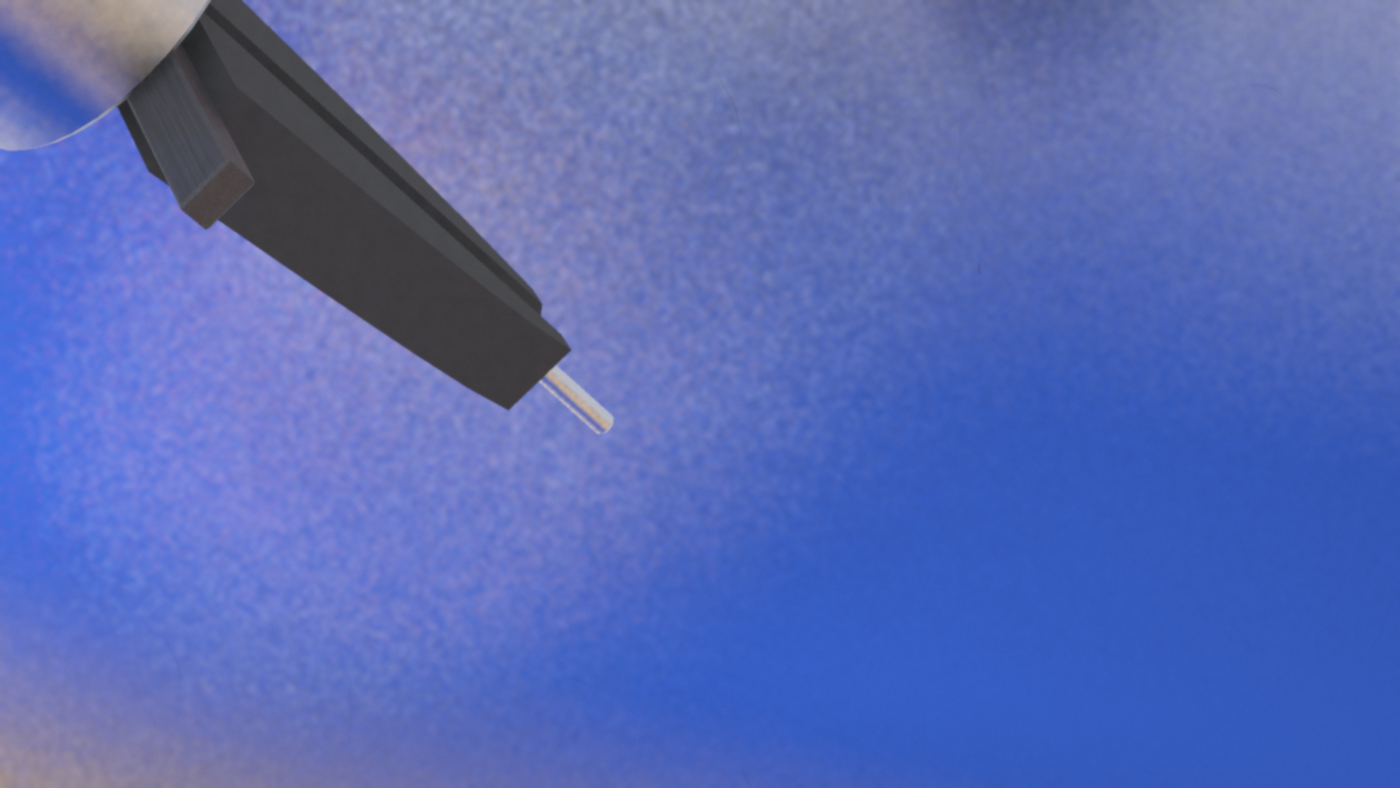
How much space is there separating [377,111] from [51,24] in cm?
24.2

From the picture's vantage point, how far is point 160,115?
0.53 m

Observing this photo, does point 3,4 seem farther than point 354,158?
No

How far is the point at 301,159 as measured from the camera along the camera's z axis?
0.55 meters

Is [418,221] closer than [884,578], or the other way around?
[418,221]

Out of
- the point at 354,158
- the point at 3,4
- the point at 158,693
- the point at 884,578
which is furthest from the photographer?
the point at 158,693

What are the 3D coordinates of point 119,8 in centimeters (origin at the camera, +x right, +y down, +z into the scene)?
(-8.4, -5.6, 52.9)

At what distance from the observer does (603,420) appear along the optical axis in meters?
0.62

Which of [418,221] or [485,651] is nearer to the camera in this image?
[418,221]

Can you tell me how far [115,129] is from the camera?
80.4 cm

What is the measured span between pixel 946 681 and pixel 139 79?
26.9 centimetres

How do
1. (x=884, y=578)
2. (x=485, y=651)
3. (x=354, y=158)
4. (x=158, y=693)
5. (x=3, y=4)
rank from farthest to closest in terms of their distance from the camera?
(x=158, y=693) → (x=485, y=651) → (x=884, y=578) → (x=354, y=158) → (x=3, y=4)

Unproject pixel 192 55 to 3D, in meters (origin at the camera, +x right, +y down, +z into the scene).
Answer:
(-0.075, -0.050, 0.545)

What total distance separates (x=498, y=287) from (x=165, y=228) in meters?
0.23

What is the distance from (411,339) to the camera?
1.908 feet

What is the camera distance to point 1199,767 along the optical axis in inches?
28.43

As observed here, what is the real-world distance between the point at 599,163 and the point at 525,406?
61 millimetres

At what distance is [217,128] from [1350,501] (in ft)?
0.85

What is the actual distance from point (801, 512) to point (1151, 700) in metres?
0.08

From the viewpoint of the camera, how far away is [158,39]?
0.53 metres

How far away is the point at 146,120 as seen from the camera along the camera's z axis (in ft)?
1.74

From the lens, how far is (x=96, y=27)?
1.735 ft

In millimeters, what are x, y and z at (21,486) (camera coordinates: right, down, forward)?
(-158, 22, 856)
